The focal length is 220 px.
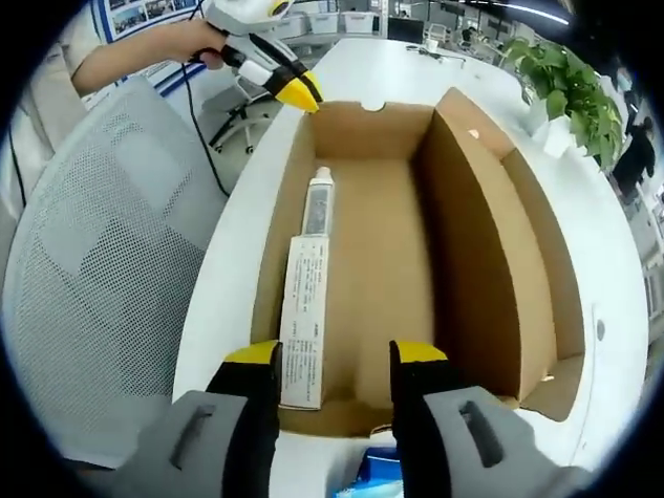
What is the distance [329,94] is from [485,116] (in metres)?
0.337

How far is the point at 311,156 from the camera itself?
0.798ft

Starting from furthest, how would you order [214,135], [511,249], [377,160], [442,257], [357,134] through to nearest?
1. [214,135]
2. [377,160]
3. [357,134]
4. [442,257]
5. [511,249]

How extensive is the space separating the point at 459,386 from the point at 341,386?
12.5 cm

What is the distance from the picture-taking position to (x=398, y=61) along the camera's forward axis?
573mm

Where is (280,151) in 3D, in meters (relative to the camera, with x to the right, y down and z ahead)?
(-0.078, -0.148, 0.307)

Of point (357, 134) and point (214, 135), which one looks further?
point (214, 135)

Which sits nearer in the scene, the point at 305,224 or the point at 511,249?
the point at 511,249

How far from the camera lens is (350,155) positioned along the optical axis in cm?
27.0

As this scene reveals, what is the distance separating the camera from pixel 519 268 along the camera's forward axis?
0.366ft

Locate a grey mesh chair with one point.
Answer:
(92, 272)

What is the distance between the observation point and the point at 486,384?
101 mm

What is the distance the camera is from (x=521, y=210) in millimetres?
197

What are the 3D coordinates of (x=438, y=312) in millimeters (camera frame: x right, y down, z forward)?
(98, 59, 180)

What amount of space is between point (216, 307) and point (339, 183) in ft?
0.647

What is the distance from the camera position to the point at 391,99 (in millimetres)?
382

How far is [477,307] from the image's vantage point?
0.136m

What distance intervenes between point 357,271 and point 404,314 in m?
0.060
